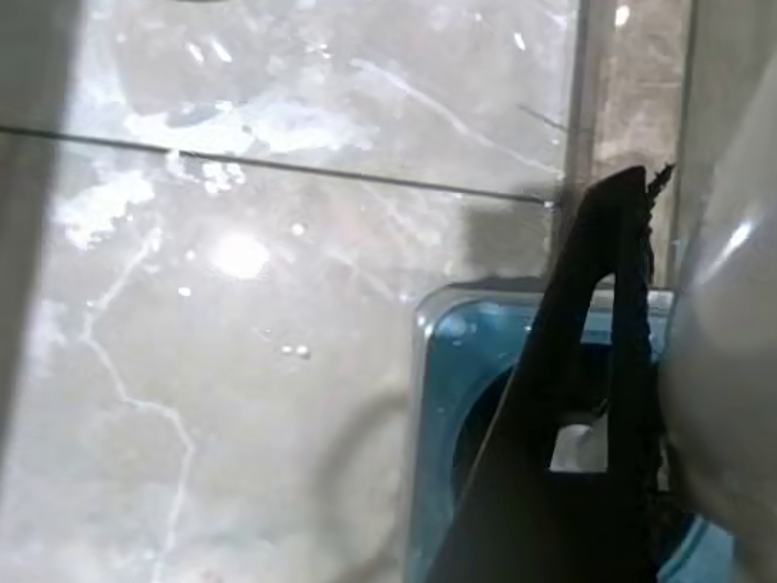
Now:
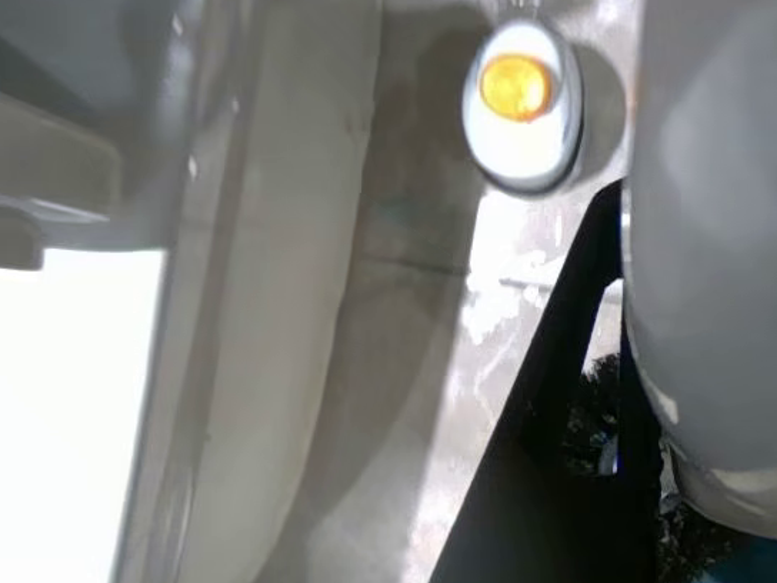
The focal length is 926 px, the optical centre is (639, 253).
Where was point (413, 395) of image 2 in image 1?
out of view
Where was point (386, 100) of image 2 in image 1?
out of view
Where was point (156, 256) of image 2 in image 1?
out of view
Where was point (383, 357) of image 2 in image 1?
out of view
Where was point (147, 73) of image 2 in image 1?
out of view
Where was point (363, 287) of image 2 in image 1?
out of view
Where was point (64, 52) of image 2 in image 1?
out of view
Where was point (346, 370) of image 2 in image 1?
out of view
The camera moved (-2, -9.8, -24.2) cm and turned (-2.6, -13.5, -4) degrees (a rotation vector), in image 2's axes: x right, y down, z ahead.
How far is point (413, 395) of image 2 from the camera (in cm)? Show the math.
Same point in image 1: out of view, so can't triangulate
Estimated depth ≈ 68.0 cm
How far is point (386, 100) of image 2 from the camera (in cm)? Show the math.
Same point in image 1: out of view, so can't triangulate
Estimated depth ≈ 66.9 cm
